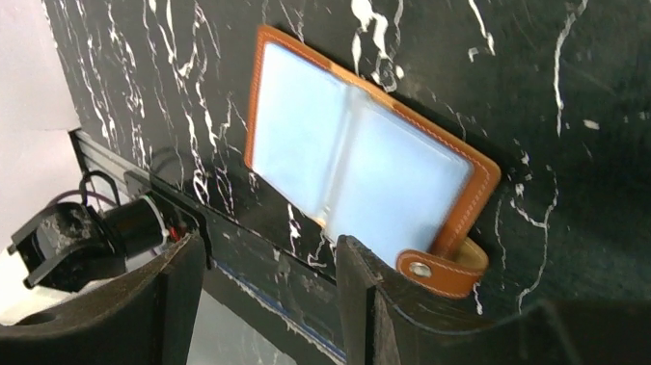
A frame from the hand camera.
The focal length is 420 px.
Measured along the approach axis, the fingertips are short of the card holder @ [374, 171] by 2.4 in.
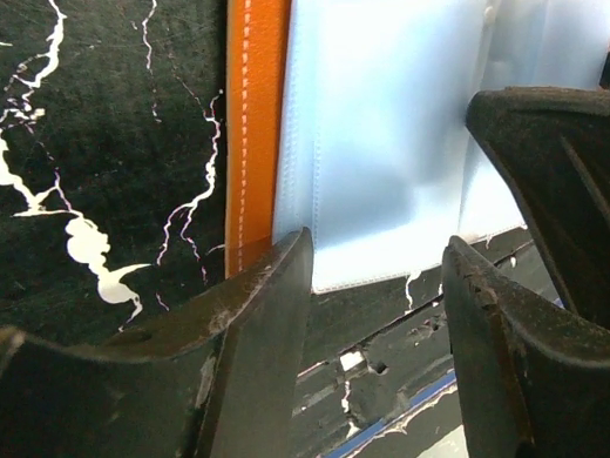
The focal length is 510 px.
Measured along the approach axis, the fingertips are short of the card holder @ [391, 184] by 0.7 in.
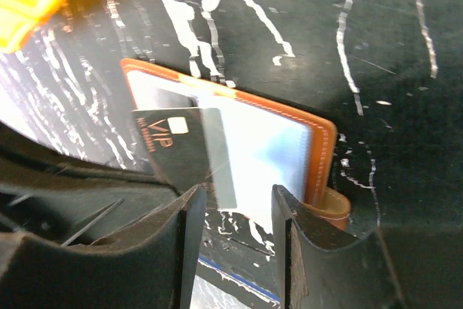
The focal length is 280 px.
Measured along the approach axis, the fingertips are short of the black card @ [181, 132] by 1.5 in.
